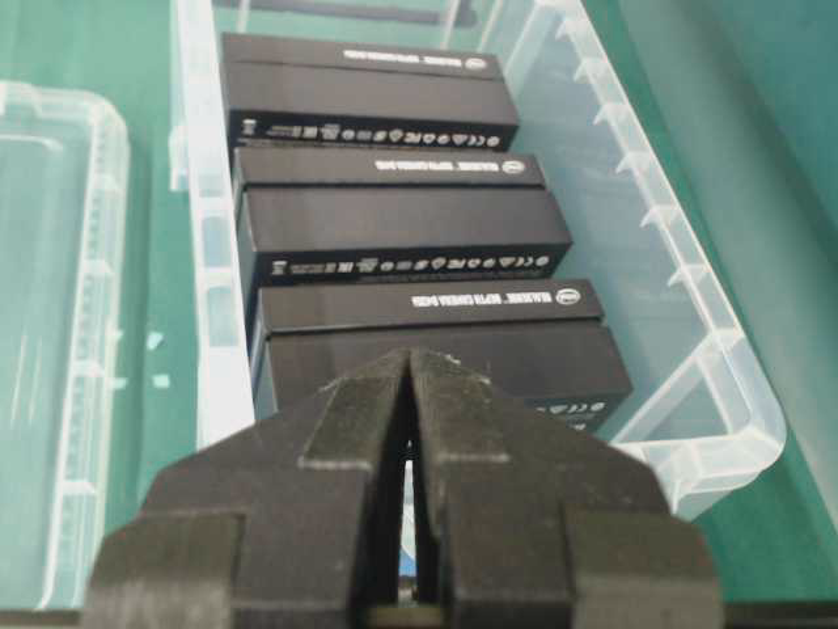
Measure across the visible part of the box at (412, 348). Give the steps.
Real size ≈ 14.6 cm
Opposite edges: (255, 342), (620, 357)
Apparent size = sqrt((620 - 255)^2 + (357 - 342)^2) = 365 px
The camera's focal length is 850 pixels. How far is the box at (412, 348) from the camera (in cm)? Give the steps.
Depth = focal length * real size / apparent size = 850 * 14.6 / 365 = 34.0 cm
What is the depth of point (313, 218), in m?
0.347
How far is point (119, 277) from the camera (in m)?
0.444
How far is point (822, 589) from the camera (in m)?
0.437
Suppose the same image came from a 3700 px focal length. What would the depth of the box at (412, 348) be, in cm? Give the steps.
Depth = focal length * real size / apparent size = 3700 * 14.6 / 365 = 148.0 cm
